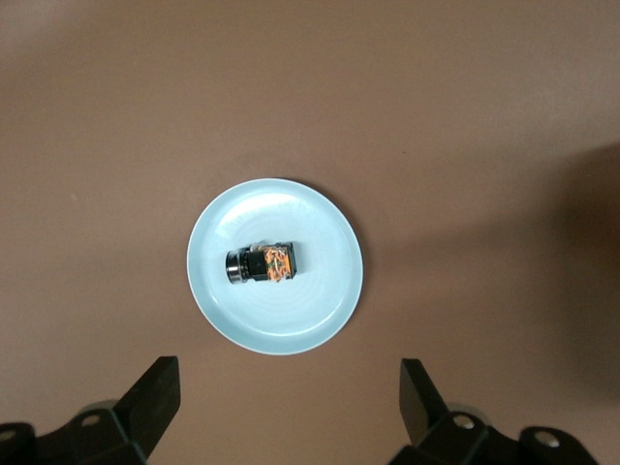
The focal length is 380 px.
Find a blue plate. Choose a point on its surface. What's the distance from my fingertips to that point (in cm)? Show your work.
Where the fingertips would meet: pixel (289, 378), depth ≈ 16.4 cm
Blue plate: pixel (287, 317), depth ≈ 40.7 cm
Ahead = object depth − fingertip depth = 40.7 − 16.4 = 24.3 cm
Right of the fingertips ≈ -1.8 cm
Down from the fingertips ≈ 2.5 cm
Straight-line distance = √(ahead² + right² + down²) = √(24.3² + (-1.8)² + 2.5²) = 24.5 cm
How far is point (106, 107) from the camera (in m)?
0.40
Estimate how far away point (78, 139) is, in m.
0.41
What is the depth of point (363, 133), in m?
0.37
